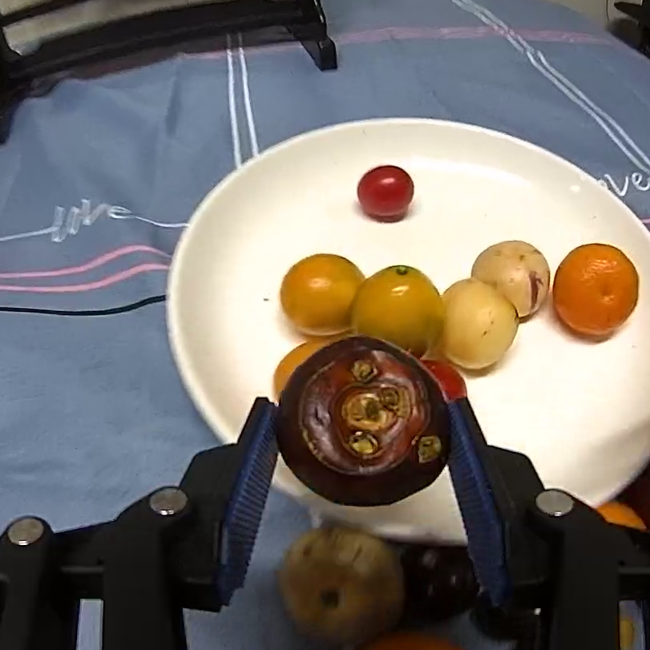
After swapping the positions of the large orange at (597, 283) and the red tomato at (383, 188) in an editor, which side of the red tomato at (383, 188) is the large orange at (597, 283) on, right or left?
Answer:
Left.
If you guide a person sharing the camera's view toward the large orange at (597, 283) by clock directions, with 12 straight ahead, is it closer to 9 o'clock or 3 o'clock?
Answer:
3 o'clock.
